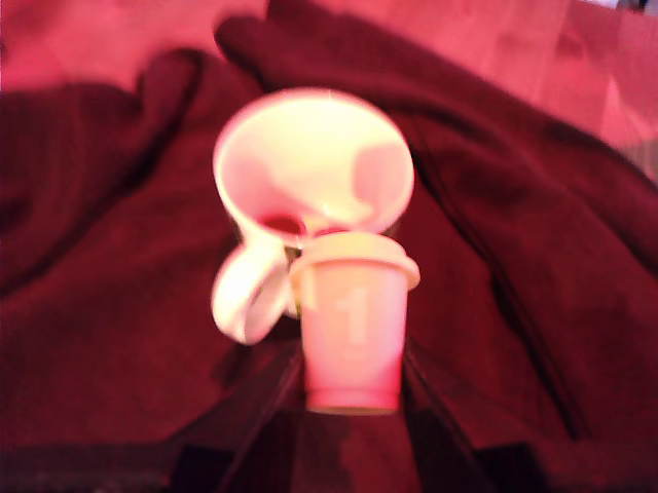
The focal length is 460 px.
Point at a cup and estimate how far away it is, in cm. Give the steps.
Position in the image: (353, 279)
Edges: (301, 323), (405, 323)
Size in the image = 405 - 301 = 104 px
True size ~ 2.8 cm
Distance from the camera = focal length * true size / size in the image = 460 * 2.8 / 104 = 12.4 cm
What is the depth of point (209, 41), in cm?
36.7
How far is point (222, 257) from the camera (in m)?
0.25
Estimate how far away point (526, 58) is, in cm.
37.3
